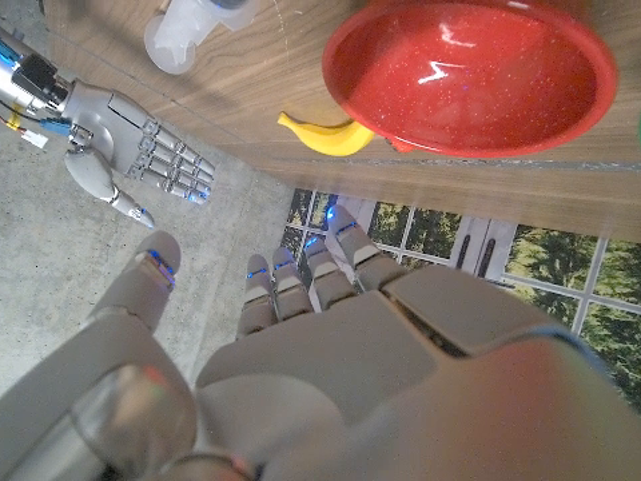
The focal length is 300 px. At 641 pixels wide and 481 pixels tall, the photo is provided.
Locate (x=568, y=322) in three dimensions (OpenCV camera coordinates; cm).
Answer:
(39.0, 12.2, 52.6)

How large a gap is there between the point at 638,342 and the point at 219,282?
93.3 centimetres

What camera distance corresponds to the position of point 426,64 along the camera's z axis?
0.801 ft

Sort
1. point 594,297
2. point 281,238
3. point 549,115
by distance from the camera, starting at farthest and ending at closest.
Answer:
point 281,238 > point 594,297 > point 549,115

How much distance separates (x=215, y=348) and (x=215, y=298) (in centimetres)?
17.3

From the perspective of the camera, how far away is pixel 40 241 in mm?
639

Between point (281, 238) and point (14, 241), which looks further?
point (281, 238)

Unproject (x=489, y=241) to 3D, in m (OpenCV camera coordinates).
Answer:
(0.325, 0.002, 0.629)

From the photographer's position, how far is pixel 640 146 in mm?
285

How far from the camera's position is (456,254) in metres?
0.667

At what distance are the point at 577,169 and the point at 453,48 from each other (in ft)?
0.712

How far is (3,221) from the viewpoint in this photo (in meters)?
0.589

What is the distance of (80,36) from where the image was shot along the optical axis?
0.434m

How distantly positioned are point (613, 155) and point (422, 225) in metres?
0.430

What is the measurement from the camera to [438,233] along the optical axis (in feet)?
2.306

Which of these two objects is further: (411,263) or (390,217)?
(390,217)

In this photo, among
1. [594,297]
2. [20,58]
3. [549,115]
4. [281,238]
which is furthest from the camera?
[281,238]

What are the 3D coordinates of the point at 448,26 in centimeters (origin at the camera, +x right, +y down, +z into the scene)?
(8.4, -13.3, 21.7)

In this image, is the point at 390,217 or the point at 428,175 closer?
the point at 428,175

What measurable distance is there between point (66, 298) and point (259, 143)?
614mm

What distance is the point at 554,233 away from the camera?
567 millimetres

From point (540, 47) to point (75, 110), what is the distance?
438 millimetres

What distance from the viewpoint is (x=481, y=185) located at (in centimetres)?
47.5
